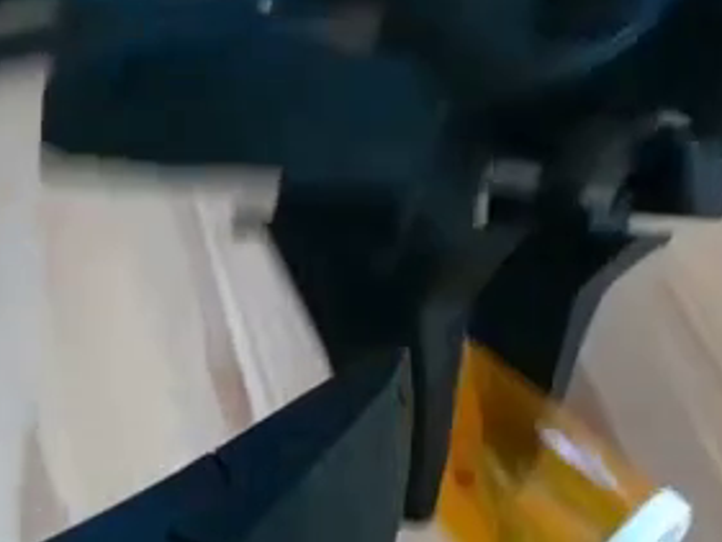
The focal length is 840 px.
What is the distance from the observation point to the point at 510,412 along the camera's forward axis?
7.65 inches

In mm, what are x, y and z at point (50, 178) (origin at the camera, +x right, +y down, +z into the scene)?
(-178, -56, 541)

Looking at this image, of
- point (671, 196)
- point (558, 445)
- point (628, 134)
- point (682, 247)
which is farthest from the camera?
point (682, 247)

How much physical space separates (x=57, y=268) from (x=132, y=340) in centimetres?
6.5

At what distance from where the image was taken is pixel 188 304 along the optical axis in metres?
0.496

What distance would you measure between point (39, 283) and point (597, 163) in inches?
15.98

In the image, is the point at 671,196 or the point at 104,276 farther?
the point at 104,276

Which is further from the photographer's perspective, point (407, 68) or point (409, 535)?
point (409, 535)

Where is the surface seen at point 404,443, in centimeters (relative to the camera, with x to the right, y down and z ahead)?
(0.6, 2.0, 10.0)

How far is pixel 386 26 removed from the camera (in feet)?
0.470

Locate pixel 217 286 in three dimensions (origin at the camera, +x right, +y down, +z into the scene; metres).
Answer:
(-0.077, 0.008, 0.499)

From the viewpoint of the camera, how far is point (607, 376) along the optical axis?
451 mm

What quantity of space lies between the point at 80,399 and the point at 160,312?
0.059 meters

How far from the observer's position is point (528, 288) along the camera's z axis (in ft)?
0.632

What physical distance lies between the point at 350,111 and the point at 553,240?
65 mm

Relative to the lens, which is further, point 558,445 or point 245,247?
point 245,247

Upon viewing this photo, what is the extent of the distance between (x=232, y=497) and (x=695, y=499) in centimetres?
40.6

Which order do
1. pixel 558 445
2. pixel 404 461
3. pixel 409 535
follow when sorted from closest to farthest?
pixel 404 461, pixel 558 445, pixel 409 535

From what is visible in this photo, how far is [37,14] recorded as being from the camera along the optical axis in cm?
58.7

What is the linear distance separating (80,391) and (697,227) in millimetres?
360

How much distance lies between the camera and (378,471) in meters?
0.091

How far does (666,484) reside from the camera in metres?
0.422

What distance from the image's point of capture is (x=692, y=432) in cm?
43.2
